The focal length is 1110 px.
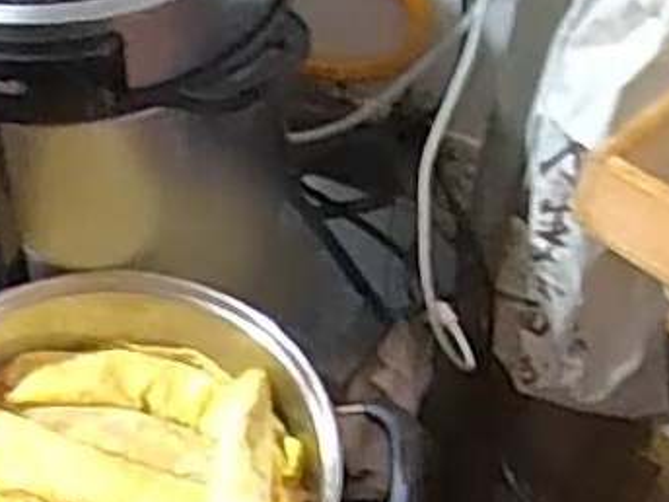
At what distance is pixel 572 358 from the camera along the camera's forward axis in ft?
2.607

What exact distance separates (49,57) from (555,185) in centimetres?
33.2

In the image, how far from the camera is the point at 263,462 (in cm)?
62.4

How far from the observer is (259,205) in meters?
0.836

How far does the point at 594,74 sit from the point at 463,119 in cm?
20.2

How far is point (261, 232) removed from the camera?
83.4cm

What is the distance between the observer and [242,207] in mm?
830

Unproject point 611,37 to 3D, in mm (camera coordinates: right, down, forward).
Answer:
(155, -121, 653)

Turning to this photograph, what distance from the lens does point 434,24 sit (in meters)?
0.854

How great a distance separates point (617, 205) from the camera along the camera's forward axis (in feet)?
1.558

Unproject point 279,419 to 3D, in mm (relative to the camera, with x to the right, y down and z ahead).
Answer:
(-33, 99, 656)

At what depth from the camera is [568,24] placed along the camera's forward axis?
682mm

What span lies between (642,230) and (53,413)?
0.362m

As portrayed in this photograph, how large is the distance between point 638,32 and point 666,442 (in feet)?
1.198

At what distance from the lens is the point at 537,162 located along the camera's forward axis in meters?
0.712

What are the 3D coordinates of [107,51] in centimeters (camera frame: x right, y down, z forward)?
(-11.2, -9.9, 54.0)

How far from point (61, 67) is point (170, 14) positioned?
6.5cm

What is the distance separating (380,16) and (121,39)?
0.358m
